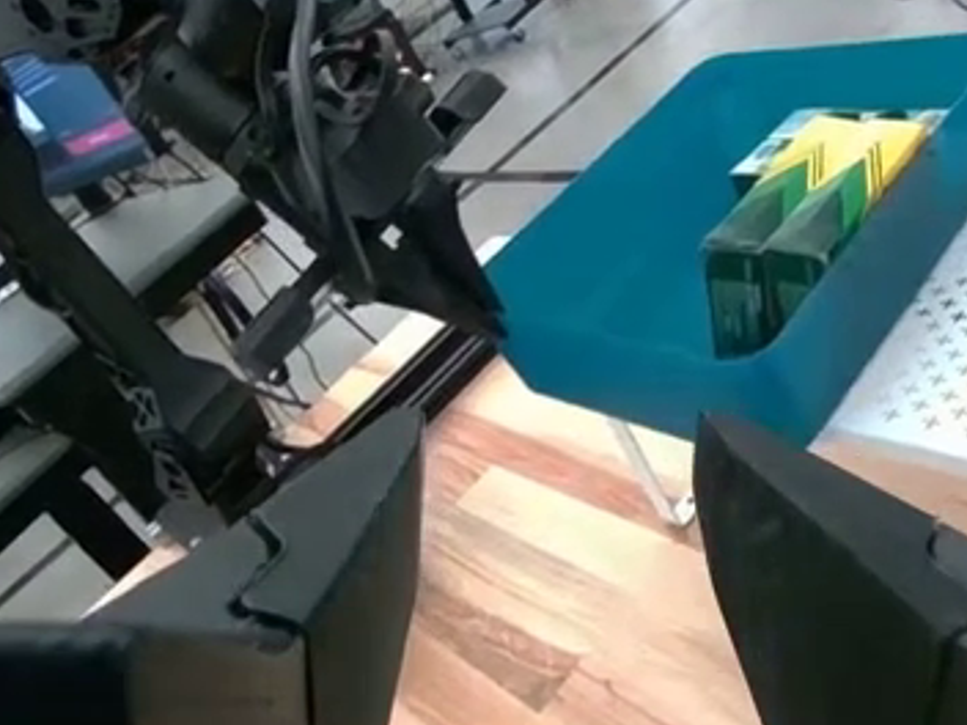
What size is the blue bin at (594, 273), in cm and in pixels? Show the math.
Real size: about 27.3 cm
Edges: (592, 408), (963, 37)
Size in pixels = sqrt((963 - 592)^2 + (408 - 37)^2) = 525 px
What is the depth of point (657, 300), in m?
0.533
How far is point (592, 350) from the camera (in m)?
0.414
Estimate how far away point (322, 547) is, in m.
0.069
